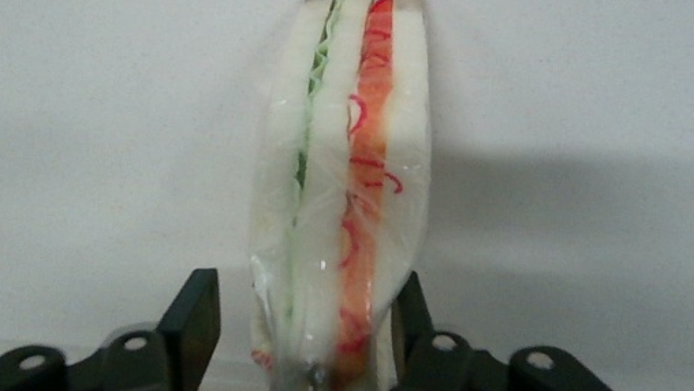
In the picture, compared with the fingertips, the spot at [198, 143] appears higher.
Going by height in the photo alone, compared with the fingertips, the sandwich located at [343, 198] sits higher.
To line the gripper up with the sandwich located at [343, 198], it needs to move 1.1 cm to the right.
